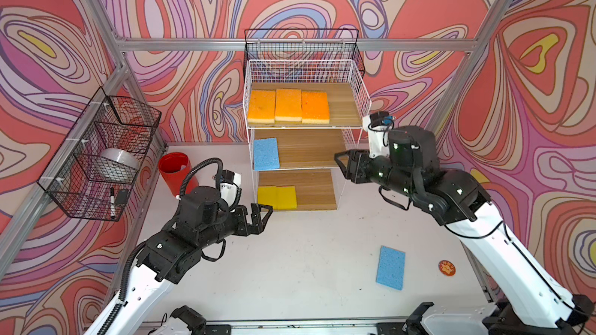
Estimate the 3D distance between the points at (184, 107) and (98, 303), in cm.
74.0
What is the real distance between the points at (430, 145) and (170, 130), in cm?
108.0
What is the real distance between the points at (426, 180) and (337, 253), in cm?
52.2
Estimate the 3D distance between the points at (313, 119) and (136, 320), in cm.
54.2
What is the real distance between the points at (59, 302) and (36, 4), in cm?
71.6
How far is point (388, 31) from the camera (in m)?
0.929
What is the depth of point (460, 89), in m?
1.049
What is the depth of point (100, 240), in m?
0.829
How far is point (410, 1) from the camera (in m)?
0.858
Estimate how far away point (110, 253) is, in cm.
89.0
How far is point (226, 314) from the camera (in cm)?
81.7
